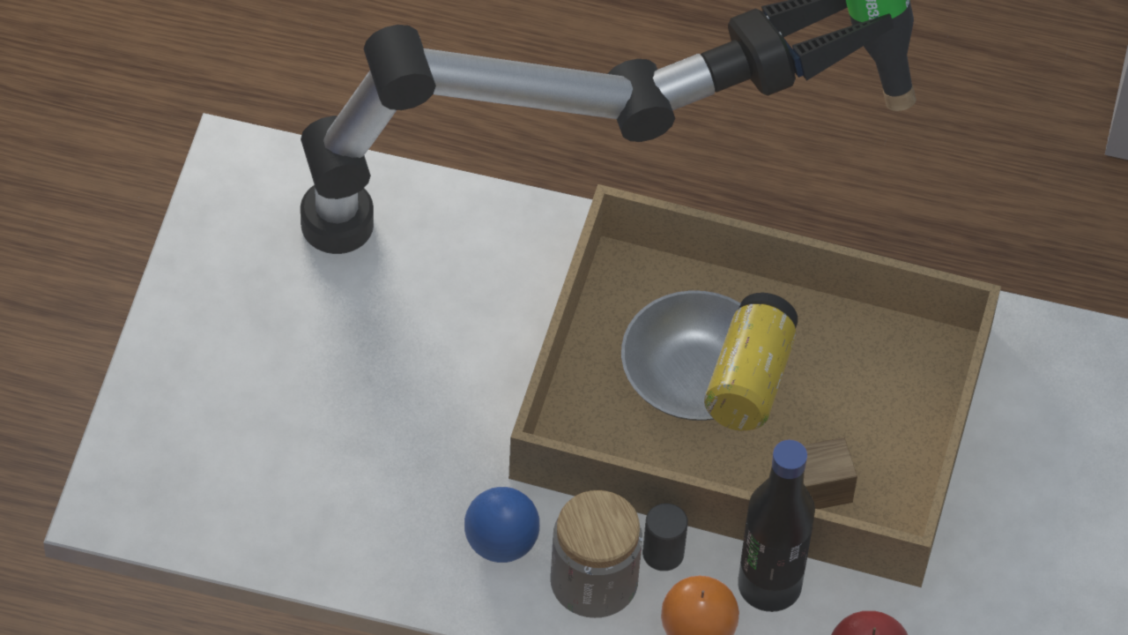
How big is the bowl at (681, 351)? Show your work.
Real size ≈ 9.5 cm
Edges: (623, 338), (716, 359)
Apparent size = √((716 − 623)² + (359 − 338)²) = 95 px
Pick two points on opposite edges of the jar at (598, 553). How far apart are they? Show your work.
Real size ≈ 8.0 cm
Edges: (551, 551), (639, 556)
Apparent size = √((639 − 551)² + (556 − 551)²) = 88 px
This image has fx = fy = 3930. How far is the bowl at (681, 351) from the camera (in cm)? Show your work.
Distance = focal length × real size ÷ apparent size = 3930 × 9.5 ÷ 95 = 393.0 cm
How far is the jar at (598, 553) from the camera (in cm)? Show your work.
Distance = focal length × real size ÷ apparent size = 3930 × 8.0 ÷ 88 = 357.3 cm
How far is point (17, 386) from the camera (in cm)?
470.8
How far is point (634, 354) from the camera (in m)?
3.751
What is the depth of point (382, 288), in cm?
381.1
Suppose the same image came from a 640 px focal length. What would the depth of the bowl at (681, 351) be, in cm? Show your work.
Distance = focal length × real size ÷ apparent size = 640 × 9.5 ÷ 95 = 64.0 cm
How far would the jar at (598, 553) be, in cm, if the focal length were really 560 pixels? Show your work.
Distance = focal length × real size ÷ apparent size = 560 × 8.0 ÷ 88 = 50.9 cm
